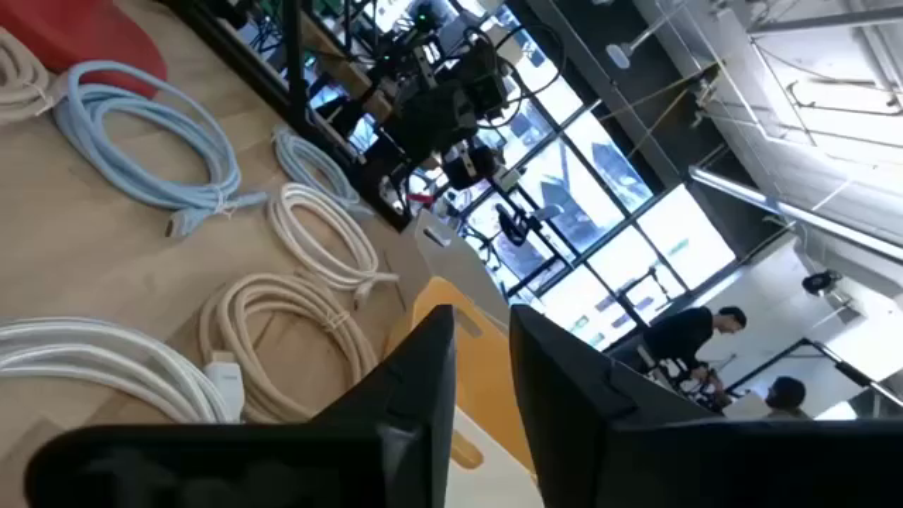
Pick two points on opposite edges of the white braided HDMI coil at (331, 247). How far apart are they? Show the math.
Actual size ≈ 14.5 cm
Opposite edges: (282, 186), (369, 294)
Apparent size = √((369 − 282)² + (294 − 186)²) = 139 px
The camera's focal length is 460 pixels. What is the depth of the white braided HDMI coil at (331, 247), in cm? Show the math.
Depth = focal length × actual size / apparent size = 460 × 14.5 / 139 = 48.0 cm
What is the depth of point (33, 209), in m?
0.252
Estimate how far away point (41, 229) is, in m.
0.248
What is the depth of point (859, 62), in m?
2.710
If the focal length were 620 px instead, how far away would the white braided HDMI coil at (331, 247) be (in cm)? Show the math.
Depth = focal length × actual size / apparent size = 620 × 14.5 / 139 = 64.7 cm
